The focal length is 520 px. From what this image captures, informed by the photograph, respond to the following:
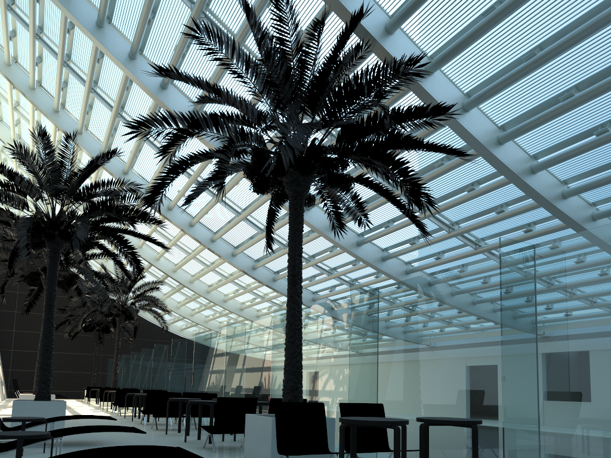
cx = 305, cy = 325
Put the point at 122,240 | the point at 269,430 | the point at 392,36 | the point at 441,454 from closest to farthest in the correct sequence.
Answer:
the point at 441,454, the point at 269,430, the point at 392,36, the point at 122,240

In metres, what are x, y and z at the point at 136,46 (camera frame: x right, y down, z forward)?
(-3.99, -6.60, 12.31)

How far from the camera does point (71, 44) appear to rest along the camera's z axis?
14494mm

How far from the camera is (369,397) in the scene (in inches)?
307

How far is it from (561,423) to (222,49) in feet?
20.4

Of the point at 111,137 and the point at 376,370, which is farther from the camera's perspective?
the point at 111,137

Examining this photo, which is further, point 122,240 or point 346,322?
point 122,240

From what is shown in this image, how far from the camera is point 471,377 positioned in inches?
245

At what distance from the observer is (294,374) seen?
7758 mm

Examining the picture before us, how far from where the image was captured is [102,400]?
21964 millimetres

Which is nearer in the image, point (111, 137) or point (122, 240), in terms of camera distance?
point (122, 240)

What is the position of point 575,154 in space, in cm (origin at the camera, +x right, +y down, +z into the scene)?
(480, -304, 924)

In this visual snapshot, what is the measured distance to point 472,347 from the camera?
245 inches

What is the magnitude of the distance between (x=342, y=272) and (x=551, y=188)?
8.38 metres

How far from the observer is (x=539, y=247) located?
5507 mm

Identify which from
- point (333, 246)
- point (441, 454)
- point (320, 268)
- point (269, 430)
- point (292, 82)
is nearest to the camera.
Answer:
point (441, 454)

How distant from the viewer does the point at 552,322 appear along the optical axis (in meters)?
5.29

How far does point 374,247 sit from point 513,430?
434 inches

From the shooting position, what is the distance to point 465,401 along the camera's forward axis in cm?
627

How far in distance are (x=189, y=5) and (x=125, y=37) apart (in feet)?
10.7

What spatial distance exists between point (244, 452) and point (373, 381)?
2.22 meters

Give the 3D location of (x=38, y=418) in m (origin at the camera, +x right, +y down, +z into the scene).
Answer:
(-3.86, 1.35, 7.52)

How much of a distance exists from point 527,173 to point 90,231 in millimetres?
9451
